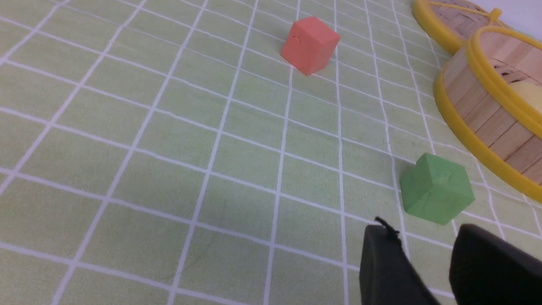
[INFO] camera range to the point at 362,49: 44.6 cm
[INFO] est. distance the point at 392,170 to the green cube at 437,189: 5.0 cm
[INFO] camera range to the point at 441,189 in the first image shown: 27.2 cm
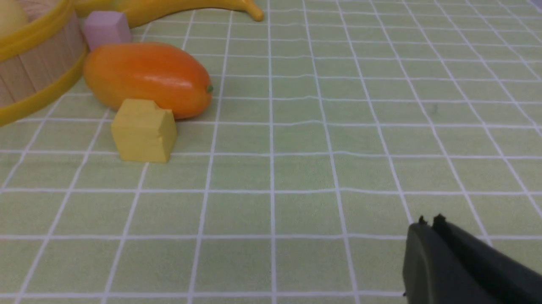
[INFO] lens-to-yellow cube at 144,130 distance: 28.3 cm
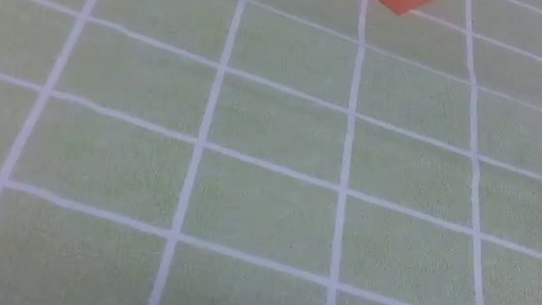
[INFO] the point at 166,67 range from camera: 29.8 cm
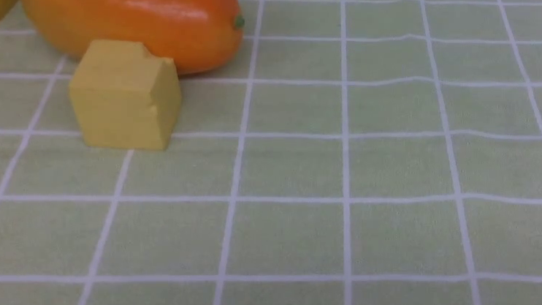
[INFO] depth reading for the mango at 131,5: 31.6 cm
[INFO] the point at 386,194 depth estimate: 28.8 cm
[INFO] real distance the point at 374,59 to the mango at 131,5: 12.7 cm
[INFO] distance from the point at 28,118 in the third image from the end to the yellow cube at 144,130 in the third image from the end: 13.3 cm
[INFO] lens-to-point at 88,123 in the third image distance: 26.9 cm
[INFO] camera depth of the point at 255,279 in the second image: 23.8 cm
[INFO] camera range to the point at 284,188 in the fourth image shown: 29.4 cm
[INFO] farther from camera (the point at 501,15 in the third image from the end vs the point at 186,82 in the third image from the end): The point at 501,15 in the third image from the end
